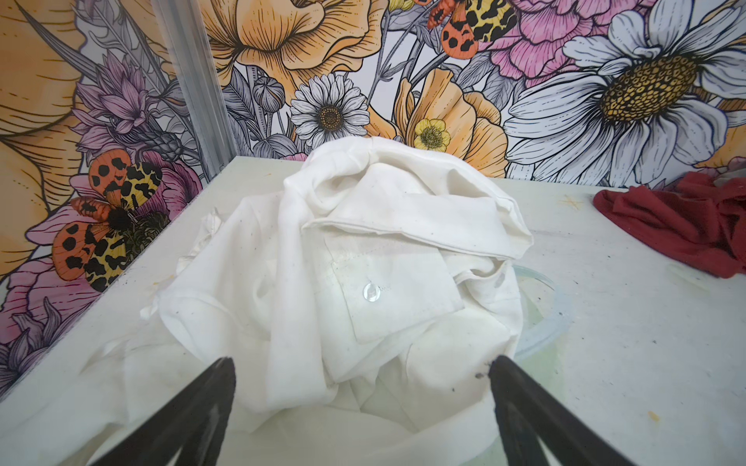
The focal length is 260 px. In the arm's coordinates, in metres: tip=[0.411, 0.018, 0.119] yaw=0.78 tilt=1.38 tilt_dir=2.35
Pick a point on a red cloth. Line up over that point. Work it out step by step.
Red cloth: pixel (664, 224)
Where the gripper would land: (355, 462)
Gap right in the image ≈ 0.374 m
Gap up in the image ≈ 0.206 m
Image right, in the arm's axes = (cos(yaw), sin(yaw)) = (cos(0.78), sin(0.78)) = (0.711, 0.703)
Image up, in the arm's axes = (-sin(yaw), cos(yaw)) = (-0.703, 0.711)
Move = gap right · image right + gap up · image up = 0.374 · (0.711, 0.703) + 0.206 · (-0.703, 0.711) = (0.121, 0.409) m
Target = tip + move = (0.411, 0.018) + (0.121, 0.409) = (0.532, 0.427) m
Length of the move = √(0.121² + 0.409²) = 0.427 m
Already lined up (within 0.02 m)? 0.427 ≥ 0.02, so no
